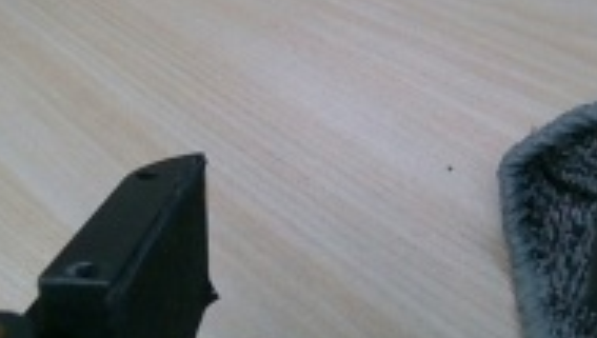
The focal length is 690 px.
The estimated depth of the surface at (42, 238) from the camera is 158 millimeters.
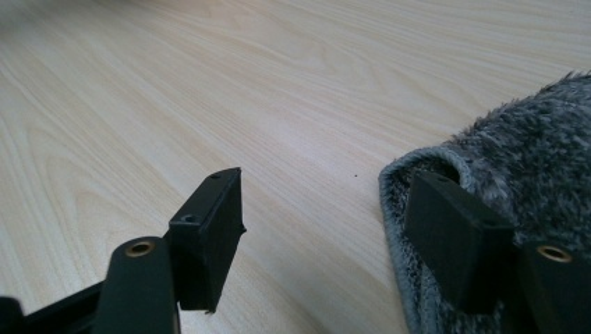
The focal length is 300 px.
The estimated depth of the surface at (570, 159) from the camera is 102 millimeters.
